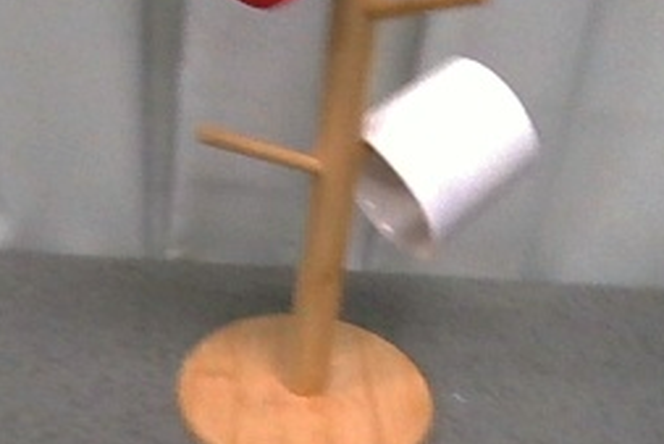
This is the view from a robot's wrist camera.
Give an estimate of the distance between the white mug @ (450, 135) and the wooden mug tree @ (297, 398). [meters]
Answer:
0.150 meters.
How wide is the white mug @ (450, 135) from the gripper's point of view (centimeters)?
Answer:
6.1 centimeters.
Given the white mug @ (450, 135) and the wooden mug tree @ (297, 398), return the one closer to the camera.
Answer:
The white mug.
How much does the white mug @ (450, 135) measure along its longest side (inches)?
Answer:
3.5 inches.
